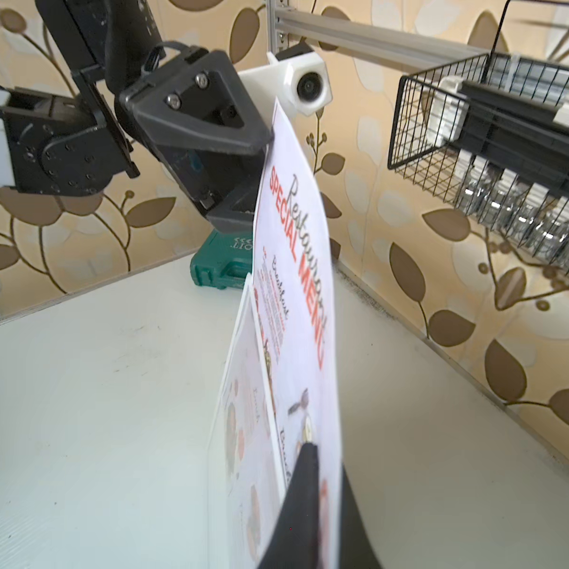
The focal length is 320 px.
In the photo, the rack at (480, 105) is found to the right of the gripper.
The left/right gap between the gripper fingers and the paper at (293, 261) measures 1 cm left.
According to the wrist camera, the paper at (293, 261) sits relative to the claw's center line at 4 cm up.
